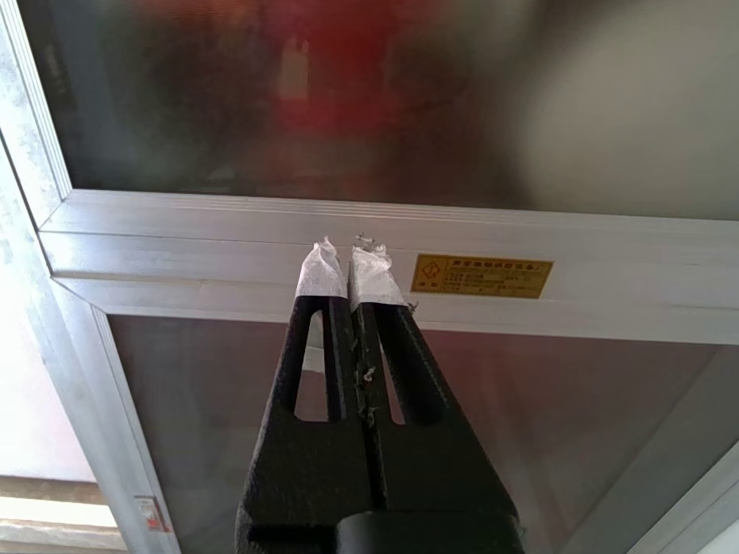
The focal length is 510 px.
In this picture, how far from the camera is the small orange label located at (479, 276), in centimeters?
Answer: ~34.8cm.
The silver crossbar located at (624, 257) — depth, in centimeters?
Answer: ~33.5cm.
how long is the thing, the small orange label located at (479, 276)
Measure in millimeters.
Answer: ~91mm.
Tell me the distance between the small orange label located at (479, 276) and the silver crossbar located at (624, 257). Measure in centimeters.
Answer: ~9.4cm.
